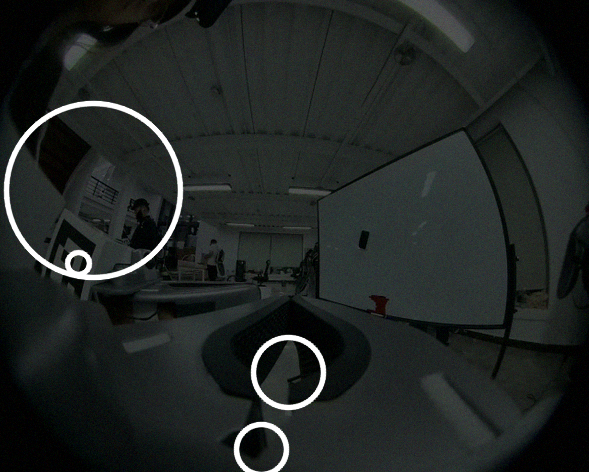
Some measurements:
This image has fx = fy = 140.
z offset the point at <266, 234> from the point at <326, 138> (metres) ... 2.4
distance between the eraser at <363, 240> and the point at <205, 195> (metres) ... 3.8
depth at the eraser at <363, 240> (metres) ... 0.8
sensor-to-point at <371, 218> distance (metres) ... 0.7
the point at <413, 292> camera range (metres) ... 0.5
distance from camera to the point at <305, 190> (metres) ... 2.5
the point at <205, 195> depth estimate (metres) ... 3.2
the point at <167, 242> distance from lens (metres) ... 3.8
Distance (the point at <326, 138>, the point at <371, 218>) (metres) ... 1.5
